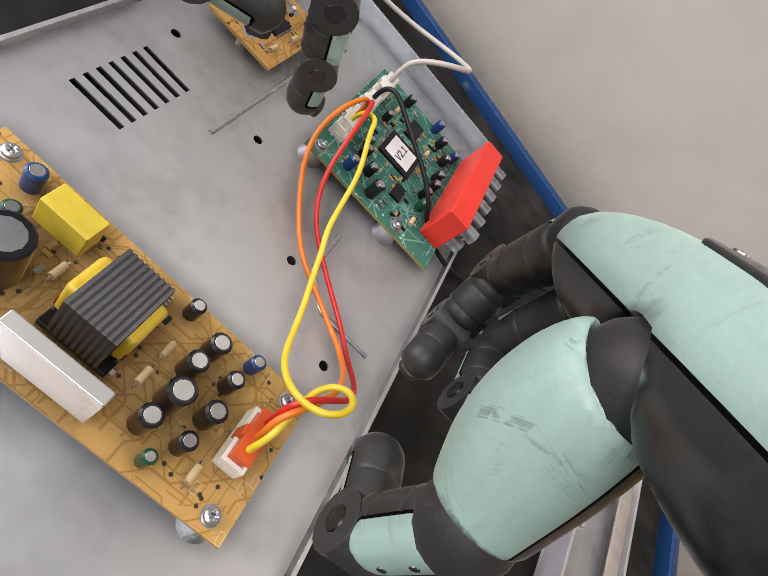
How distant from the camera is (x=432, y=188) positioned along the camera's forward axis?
322 millimetres

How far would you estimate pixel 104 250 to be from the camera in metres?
0.185

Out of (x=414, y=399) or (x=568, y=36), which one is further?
(x=568, y=36)

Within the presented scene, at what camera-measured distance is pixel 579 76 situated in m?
0.433

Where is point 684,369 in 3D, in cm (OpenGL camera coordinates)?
(3.5, -0.9, -6.4)

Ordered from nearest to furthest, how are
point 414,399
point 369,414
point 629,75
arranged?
point 369,414
point 414,399
point 629,75

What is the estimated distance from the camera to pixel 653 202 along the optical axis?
452 mm

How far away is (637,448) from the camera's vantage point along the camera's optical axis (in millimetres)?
68

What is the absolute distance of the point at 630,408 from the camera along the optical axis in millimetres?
71

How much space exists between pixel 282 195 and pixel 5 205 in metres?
0.120

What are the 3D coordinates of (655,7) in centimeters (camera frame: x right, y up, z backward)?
(19.1, 19.8, -38.8)

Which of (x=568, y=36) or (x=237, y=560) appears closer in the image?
(x=237, y=560)

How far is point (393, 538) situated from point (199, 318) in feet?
0.412

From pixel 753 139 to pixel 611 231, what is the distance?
391 millimetres

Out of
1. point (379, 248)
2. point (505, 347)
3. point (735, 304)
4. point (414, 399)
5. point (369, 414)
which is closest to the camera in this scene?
point (735, 304)

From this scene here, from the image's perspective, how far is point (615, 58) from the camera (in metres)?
0.415

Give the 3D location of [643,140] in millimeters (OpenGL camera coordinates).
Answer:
(204, 116, -433)

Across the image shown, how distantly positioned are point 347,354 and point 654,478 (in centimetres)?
17.8

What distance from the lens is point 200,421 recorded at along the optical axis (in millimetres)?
177

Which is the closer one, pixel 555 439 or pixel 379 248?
pixel 555 439

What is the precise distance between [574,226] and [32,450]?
0.159 metres

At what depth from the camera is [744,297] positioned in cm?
6.8
